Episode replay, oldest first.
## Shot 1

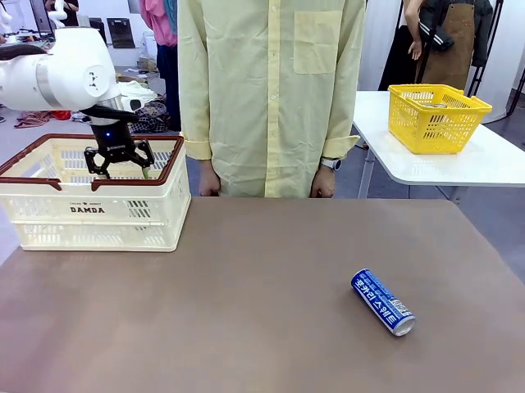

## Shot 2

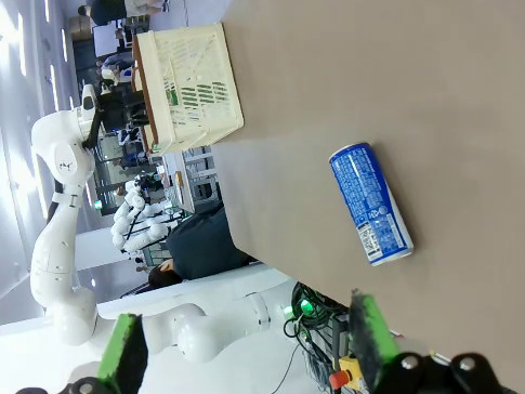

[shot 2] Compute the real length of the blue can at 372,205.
Roughly 13.3cm.
